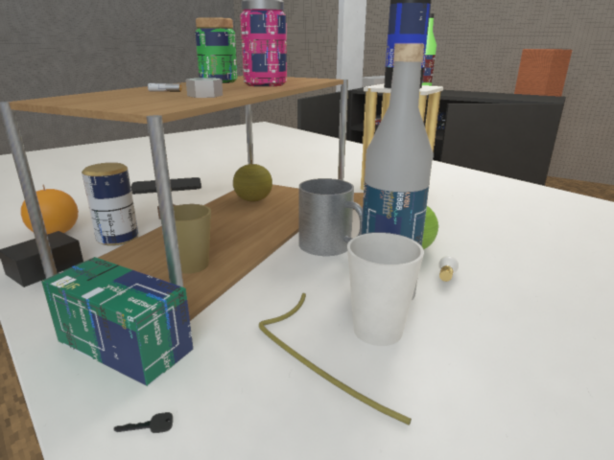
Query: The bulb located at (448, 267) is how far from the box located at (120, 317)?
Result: 41.2cm
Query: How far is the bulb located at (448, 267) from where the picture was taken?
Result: 58.3cm
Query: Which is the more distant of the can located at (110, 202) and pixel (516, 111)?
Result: pixel (516, 111)
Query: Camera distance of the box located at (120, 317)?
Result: 38.7cm
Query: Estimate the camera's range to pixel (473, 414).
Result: 38.0cm
